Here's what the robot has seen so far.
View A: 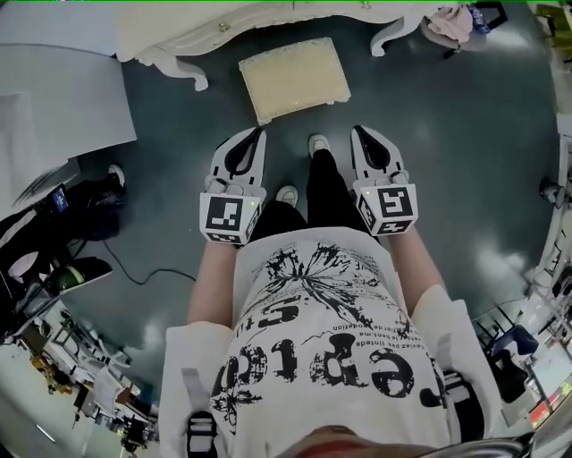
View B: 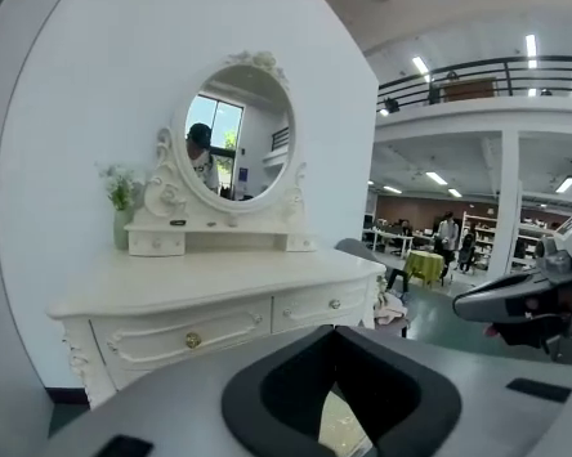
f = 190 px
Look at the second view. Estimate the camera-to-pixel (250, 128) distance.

About 31.2 inches.

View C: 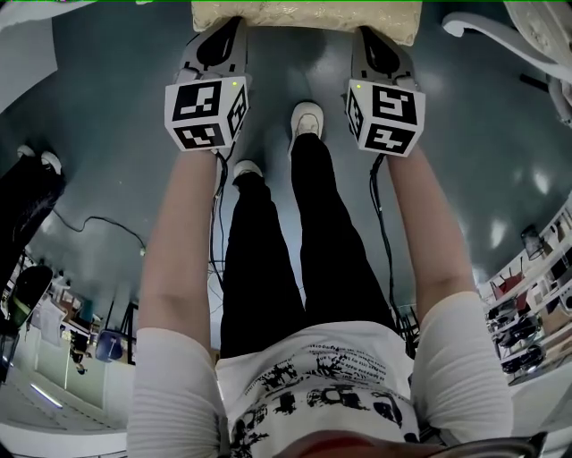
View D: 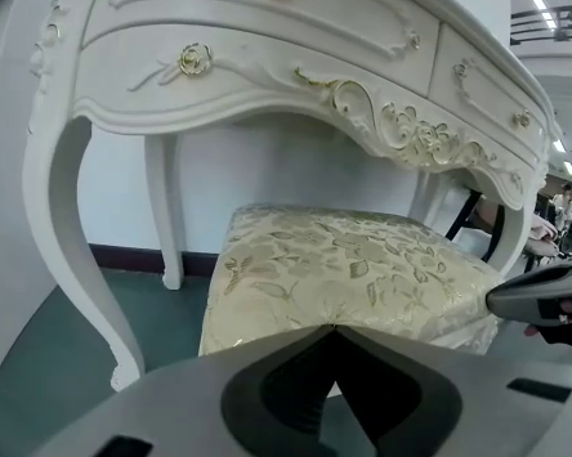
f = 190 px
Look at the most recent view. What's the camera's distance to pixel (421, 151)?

The depth is 7.6 inches.

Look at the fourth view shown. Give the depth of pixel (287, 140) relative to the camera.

I'd say 23.0 inches.

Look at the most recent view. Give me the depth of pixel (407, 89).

That's 6.7 inches.

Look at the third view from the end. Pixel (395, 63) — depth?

About 136.4 inches from the camera.

